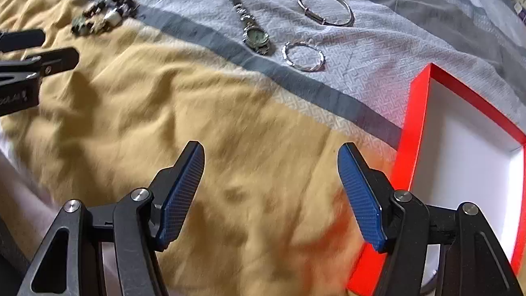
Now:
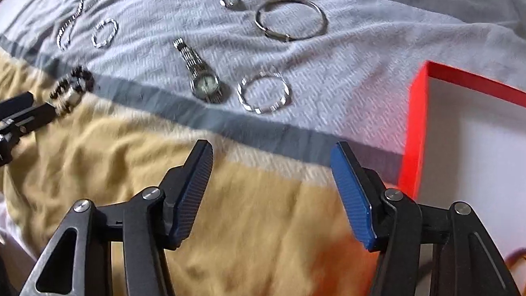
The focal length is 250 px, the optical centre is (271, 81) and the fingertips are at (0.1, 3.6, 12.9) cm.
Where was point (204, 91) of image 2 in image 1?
[254, 42]
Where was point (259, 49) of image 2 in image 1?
[301, 23]
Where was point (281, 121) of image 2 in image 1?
[318, 80]
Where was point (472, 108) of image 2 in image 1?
[453, 112]
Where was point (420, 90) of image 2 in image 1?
[422, 85]
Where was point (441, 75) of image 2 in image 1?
[439, 78]
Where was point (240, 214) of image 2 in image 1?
[279, 147]
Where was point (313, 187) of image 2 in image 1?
[340, 134]
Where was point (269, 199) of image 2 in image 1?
[305, 138]
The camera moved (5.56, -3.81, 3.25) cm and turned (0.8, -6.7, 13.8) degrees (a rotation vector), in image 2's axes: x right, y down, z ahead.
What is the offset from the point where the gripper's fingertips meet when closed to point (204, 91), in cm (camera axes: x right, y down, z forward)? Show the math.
Same point in image 1: (254, 42)
Lens distortion: small
Corrected for the turn = (254, 42) rotated by (-0.8, 6.7, -13.8) degrees = (275, 47)
Shift in x = 275 - 204 = 71 px
Pixels from centre = 275 - 271 = 4 px
Depth = (focal length · move right - pixels from centre · move ahead) / shift = (250 · 5.56 - 4 · 3.25) / 71 = (1390 - 13) / 71 = 1377 / 71 = 19.4 cm
Right of the camera = (x - centre x) · depth / focal length = (204 - 271) · 19.4 / 250 = -5.2 cm
Down from the camera = (y - centre y) · depth / focal length = (91 - 81) · 19.4 / 250 = 0.8 cm
Offset = (right, down, depth) - fingertips = (-5.2, 0.8, 19.4) - (0.1, 3.6, 12.9) = (-5.3, -2.8, 6.5) cm
Between the fingers? no
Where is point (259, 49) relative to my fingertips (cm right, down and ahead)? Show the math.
Same point in image 1: (301, 23)
Lens distortion: small
Corrected for the turn = (301, 23) rotated by (-0.8, 6.7, -13.8) degrees = (316, 17)
Shift in x = 316 - 259 = 57 px
Pixels from centre = 316 - 271 = 45 px
Depth = (focal length · move right - pixels from centre · move ahead) / shift = (250 · 5.56 - 45 · 3.25) / 57 = (1390 - 146.25) / 57 = 1243.75 / 57 = 21.8 cm
Right of the camera = (x - centre x) · depth / focal length = (259 - 271) · 21.8 / 250 = -1.0 cm
Down from the camera = (y - centre y) · depth / focal length = (49 - 81) · 21.8 / 250 = -2.8 cm
Offset = (right, down, depth) - fingertips = (-1.0, -2.8, 21.8) - (0.1, 3.6, 12.9) = (-1.1, -6.4, 8.9) cm
Between the fingers? no
